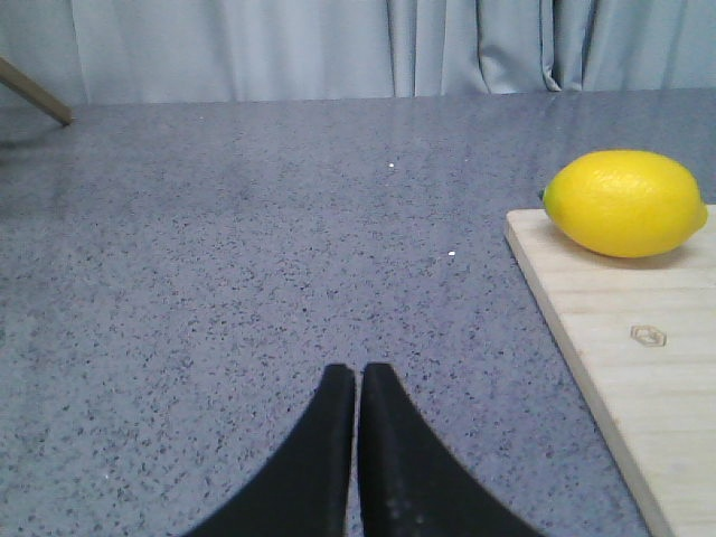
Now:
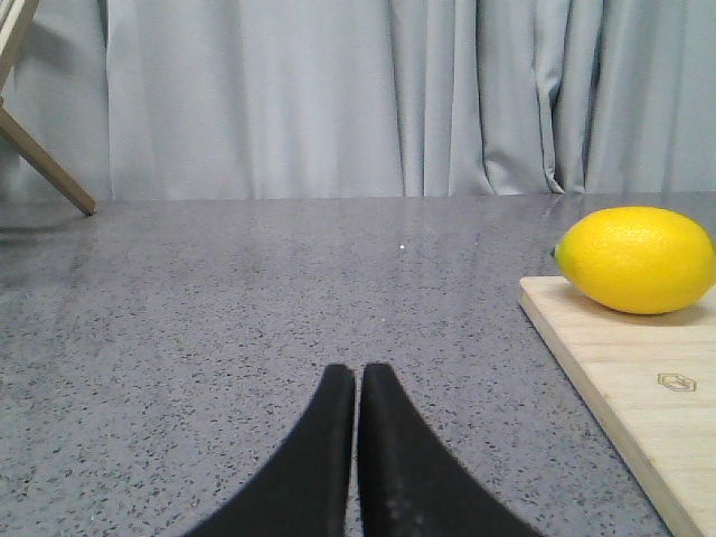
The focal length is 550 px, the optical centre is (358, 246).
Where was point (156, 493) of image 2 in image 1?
[163, 451]
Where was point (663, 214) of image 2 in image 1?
[656, 159]
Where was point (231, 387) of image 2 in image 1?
[226, 336]
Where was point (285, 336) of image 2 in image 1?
[276, 277]
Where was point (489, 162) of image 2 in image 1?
[484, 58]
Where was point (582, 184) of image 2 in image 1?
[580, 80]
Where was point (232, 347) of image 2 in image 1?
[224, 290]
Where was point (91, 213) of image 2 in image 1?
[67, 122]
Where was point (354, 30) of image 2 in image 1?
out of view
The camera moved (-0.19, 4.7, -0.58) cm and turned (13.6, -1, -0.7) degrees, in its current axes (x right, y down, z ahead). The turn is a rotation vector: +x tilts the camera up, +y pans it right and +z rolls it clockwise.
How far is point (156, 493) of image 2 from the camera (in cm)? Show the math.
In image 1: (163, 451)
Lens distortion: small
Without the rotation = (163, 451) rotated by (-13.6, 1, 0.7) degrees = (146, 613)
Parallax in y = 613 - 493 = 120 px
Pixels from centre = 613 - 246 = 367 px
Depth = (focal length × move down - pixels from centre × move ahead) / parallax = (550 × 4.7 - 367 × (-0.58)) / 120 = (2585 - (-212.86)) / 120 = 2797.86 / 120 = 23.3 cm
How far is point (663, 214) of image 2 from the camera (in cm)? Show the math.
In image 1: (656, 159)
Lens distortion: small
Without the rotation = (656, 159) rotated by (-13.6, 1, 0.7) degrees = (666, 294)
Parallax in y = 294 - 214 = 80 px
Pixels from centre = 294 - 246 = 48 px
Depth = (focal length × move down - pixels from centre × move ahead) / parallax = (550 × 4.7 - 48 × (-0.58)) / 80 = (2585 - (-27.84)) / 80 = 2612.84 / 80 = 32.7 cm
